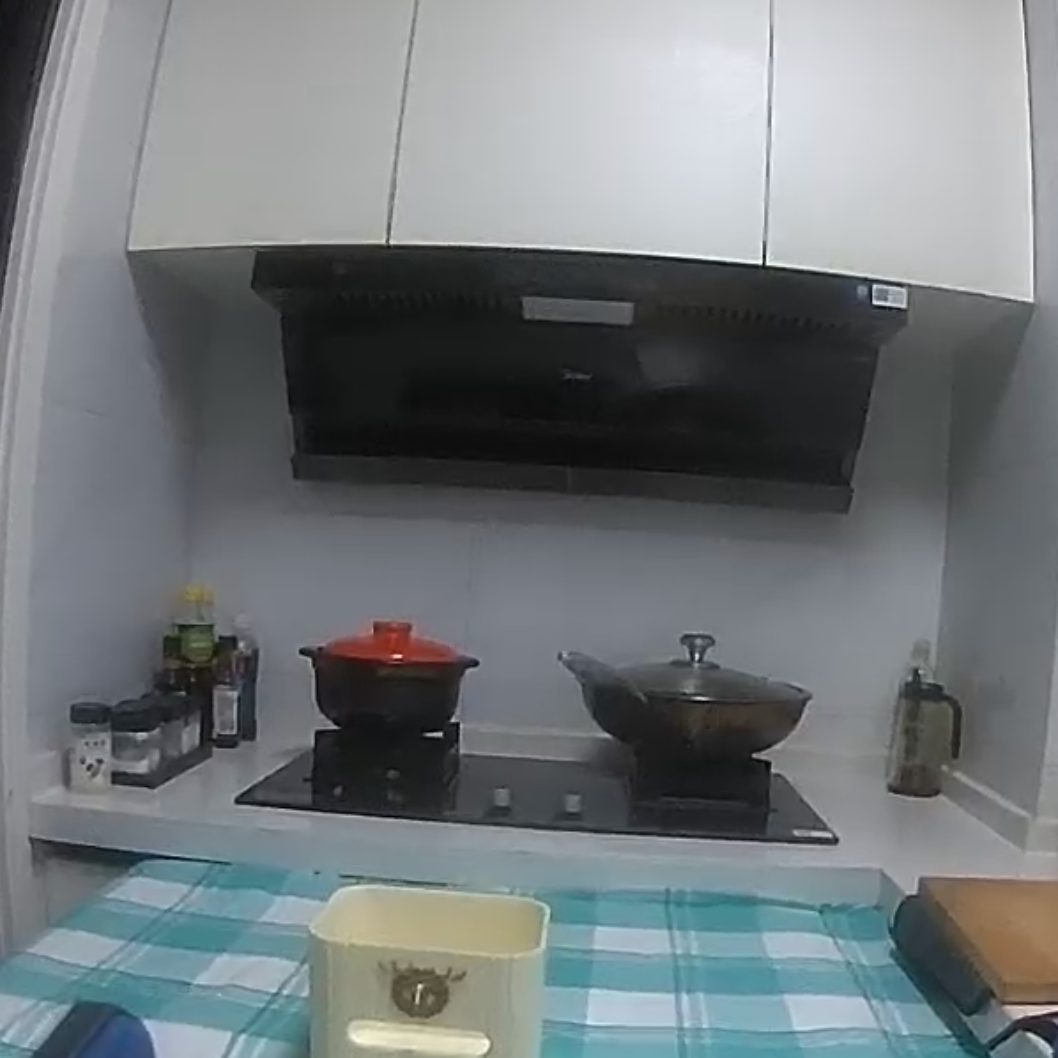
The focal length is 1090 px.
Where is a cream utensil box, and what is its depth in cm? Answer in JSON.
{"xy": [425, 982], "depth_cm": 68.8}
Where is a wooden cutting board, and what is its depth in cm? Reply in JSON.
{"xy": [1044, 943], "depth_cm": 87.4}
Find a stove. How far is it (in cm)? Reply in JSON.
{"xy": [425, 775], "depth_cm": 145.8}
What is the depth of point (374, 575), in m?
1.747
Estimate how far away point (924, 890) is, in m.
1.044
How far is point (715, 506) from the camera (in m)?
1.735
